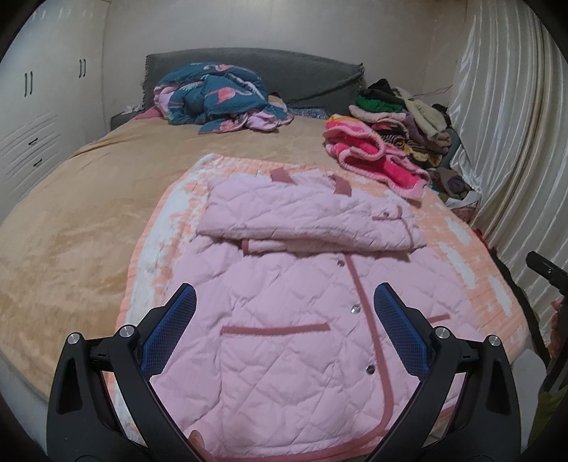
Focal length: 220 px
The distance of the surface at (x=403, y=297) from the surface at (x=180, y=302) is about 35.7 cm.
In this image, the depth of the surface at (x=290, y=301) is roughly 30.0 cm.
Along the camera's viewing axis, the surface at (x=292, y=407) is 18.4 cm out.
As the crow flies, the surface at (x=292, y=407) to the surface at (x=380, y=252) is 33.2 cm.
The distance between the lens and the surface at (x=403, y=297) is 32.4 cm.
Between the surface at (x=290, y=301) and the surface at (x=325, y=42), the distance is 238.9 cm.
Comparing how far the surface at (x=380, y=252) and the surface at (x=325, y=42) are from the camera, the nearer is the surface at (x=380, y=252).
